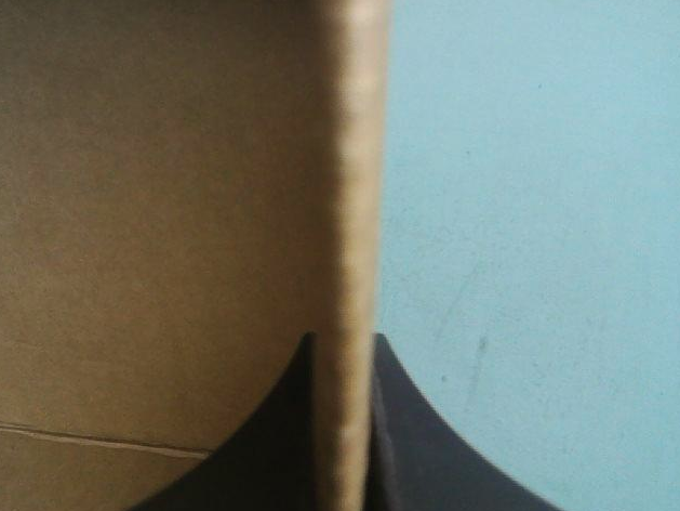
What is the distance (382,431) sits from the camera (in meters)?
0.081

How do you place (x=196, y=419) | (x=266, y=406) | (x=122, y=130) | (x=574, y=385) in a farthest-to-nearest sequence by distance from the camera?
1. (x=574, y=385)
2. (x=196, y=419)
3. (x=122, y=130)
4. (x=266, y=406)

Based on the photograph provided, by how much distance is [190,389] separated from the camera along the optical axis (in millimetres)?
200

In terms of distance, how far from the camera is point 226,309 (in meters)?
0.190

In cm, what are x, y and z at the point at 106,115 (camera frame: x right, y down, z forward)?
(-7.5, -4.5, 17.1)

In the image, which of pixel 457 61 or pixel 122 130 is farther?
pixel 457 61

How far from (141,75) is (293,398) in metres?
0.124

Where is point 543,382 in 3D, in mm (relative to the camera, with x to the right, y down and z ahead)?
(141, 88, 379)

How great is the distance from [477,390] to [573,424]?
6.9cm

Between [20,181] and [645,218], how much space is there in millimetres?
416

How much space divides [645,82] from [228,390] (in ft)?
1.405

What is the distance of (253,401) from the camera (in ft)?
0.657

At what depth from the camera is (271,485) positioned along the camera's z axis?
0.066m

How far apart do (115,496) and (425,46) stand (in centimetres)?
37.7

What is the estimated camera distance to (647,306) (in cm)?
39.9

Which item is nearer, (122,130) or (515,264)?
(122,130)

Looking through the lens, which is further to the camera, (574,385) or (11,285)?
(574,385)

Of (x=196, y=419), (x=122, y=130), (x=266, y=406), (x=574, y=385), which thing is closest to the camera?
(x=266, y=406)

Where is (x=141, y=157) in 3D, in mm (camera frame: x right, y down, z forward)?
(-65, -32, 174)

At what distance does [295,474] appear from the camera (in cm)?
6.9

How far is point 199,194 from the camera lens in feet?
0.584

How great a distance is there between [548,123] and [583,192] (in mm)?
61

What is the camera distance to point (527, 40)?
0.441m
